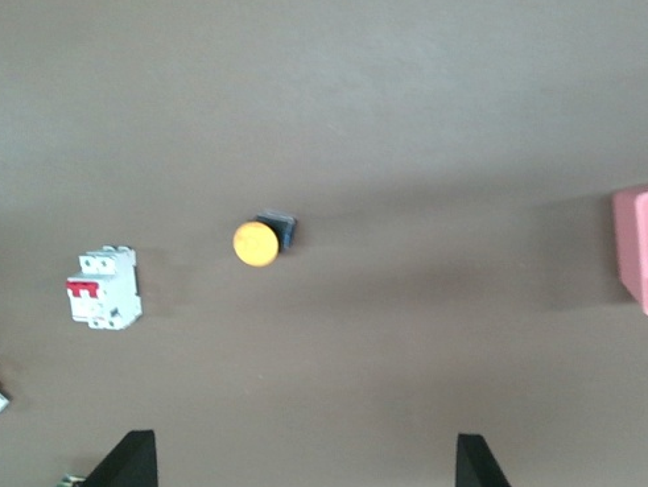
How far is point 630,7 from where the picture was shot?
17.11 inches

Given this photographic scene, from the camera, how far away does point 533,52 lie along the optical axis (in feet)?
1.49

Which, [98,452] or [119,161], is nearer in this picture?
[119,161]

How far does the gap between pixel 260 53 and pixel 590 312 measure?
0.41 metres

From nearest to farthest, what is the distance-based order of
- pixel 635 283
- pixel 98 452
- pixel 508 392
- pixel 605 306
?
1. pixel 635 283
2. pixel 605 306
3. pixel 508 392
4. pixel 98 452

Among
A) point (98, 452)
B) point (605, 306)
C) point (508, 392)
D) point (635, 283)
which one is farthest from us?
point (98, 452)

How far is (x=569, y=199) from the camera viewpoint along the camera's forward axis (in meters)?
0.48

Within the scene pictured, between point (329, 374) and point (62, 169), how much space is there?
35.6 cm

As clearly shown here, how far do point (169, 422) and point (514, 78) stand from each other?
524 mm

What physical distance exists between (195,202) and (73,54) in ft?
0.61

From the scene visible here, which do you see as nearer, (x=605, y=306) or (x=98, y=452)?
(x=605, y=306)

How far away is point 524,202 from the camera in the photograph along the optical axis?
48.3cm

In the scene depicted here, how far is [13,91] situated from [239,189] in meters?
0.25

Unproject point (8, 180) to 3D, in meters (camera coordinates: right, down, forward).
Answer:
(-0.337, -0.067, 0.558)

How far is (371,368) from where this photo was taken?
545 mm

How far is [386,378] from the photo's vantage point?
0.55 metres

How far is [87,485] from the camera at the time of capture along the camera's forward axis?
11.6 centimetres

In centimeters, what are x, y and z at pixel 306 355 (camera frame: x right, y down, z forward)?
(-1.8, 12.2, 55.3)

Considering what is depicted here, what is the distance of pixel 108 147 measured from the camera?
0.53 metres

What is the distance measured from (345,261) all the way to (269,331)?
0.377 feet

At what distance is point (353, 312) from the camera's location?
0.53 meters

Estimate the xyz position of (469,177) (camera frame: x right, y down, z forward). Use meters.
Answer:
(0.139, -0.063, 0.486)

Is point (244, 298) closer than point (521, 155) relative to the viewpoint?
No
